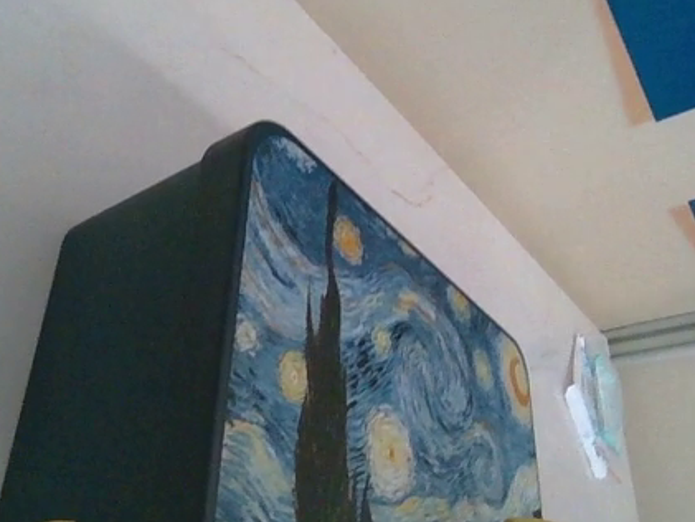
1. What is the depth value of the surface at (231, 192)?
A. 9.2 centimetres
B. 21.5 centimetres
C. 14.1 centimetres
C
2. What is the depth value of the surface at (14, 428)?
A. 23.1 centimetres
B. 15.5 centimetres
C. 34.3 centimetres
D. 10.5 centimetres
B
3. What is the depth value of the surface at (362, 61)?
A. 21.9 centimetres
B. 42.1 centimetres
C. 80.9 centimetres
B
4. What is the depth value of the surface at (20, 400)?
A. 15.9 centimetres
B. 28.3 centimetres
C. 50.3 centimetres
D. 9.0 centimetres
A
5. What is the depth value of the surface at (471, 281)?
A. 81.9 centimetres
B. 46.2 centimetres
B
